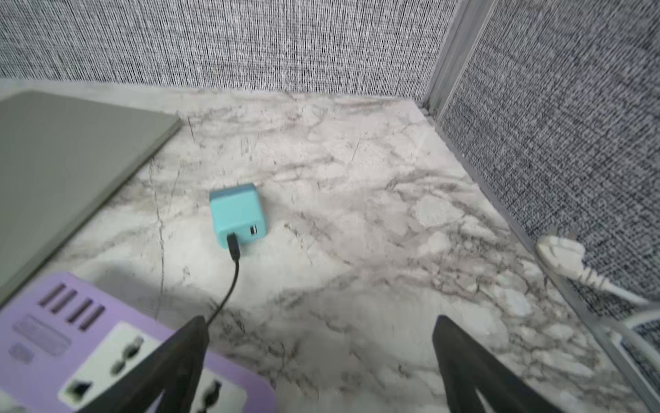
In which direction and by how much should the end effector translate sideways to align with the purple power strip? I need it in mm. Relative to the jaws, the side-to-side position of the purple power strip is 116 millimeters to the left.
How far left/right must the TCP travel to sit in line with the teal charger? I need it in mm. For the fingers to line up with the teal charger, the hand should shift 71 millimeters to the left.
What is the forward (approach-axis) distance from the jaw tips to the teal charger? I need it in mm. To be level with the teal charger, the gripper must still advance 100 millimeters.
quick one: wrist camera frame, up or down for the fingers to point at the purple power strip In my own camera frame, to point at the purple power strip I have to go down.
